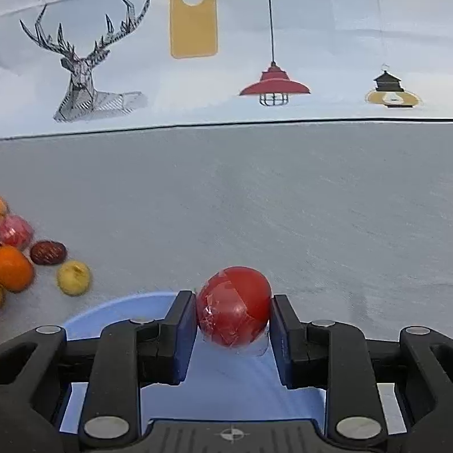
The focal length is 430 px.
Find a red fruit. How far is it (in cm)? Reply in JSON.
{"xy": [234, 306], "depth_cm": 13.8}
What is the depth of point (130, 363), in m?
0.079
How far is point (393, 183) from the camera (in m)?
0.360
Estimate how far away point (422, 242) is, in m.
0.311
